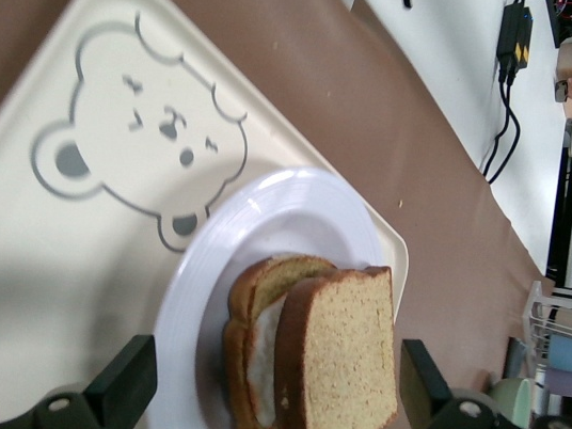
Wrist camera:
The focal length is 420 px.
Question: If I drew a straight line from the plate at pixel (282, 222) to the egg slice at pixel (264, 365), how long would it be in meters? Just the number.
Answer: 0.10

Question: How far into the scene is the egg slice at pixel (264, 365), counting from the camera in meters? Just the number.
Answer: 0.25

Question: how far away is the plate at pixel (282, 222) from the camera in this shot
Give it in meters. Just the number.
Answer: 0.29

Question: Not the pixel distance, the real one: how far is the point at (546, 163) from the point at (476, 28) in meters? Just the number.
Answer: 0.68

